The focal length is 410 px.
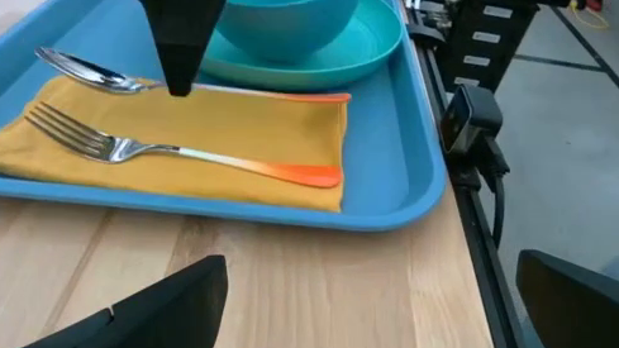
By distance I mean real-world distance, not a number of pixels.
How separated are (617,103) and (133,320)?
118.34 inches

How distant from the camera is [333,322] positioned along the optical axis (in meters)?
0.225

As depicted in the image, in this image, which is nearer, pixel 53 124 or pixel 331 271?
pixel 331 271

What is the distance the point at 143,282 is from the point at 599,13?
442.9 cm

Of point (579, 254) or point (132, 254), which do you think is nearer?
point (132, 254)

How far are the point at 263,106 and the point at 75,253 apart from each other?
17.1 cm

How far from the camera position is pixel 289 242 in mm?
259

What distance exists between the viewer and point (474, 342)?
22.1 cm

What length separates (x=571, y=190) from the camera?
5.706 feet

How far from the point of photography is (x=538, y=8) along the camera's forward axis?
2.186 feet

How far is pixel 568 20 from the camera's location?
3296 mm

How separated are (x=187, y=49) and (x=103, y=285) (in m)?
0.147

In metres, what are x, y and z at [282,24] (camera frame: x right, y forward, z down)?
(-0.021, 0.344, -0.122)

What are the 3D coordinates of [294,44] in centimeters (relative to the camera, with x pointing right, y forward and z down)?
(-1.3, 36.8, -11.3)

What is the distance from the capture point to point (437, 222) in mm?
283

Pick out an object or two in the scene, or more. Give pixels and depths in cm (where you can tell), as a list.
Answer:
- orange-yellow napkin [176, 133]: 30.7 cm
- teal bowl [284, 8]: 32.8 cm
- orange-handled spoon [89, 70]

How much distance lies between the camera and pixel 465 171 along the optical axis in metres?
0.322
